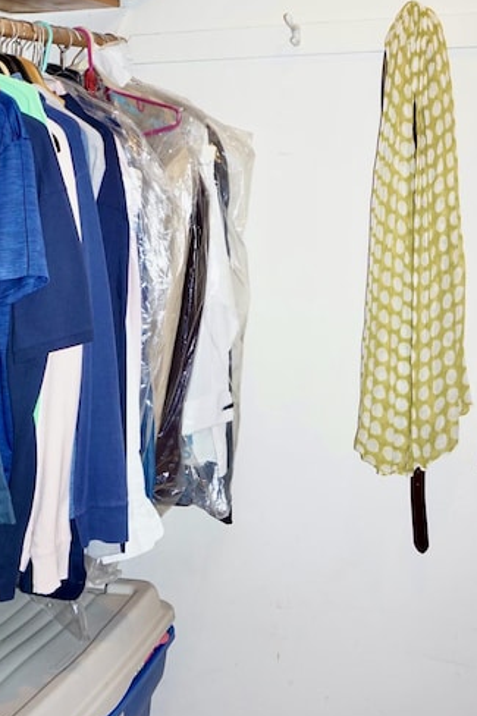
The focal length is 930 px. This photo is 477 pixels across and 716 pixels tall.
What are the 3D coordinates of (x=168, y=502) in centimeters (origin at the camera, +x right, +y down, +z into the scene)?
(-15, 31, 204)

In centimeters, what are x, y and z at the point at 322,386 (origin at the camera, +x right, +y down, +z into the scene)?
(19, 6, 219)

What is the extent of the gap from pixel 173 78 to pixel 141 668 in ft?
4.51

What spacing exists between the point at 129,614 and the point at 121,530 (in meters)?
0.52

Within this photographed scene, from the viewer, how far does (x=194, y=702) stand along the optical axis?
2413 mm

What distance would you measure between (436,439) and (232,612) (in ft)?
2.37

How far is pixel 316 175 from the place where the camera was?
2.13 meters

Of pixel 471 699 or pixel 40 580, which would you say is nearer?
pixel 40 580

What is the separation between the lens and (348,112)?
208 cm

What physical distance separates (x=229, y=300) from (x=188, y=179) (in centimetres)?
29

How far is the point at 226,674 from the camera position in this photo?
2370 mm

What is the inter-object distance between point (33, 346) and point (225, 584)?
108 centimetres

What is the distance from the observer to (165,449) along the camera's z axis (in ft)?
6.50

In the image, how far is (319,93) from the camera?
82.5 inches

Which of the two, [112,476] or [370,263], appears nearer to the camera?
[112,476]

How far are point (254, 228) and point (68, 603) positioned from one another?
96 cm

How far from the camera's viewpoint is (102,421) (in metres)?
1.63

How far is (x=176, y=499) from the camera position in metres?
2.06

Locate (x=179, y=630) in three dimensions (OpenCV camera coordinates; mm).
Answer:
(-152, 685, 2404)

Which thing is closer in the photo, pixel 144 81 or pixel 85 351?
pixel 85 351

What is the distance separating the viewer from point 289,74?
2113 mm
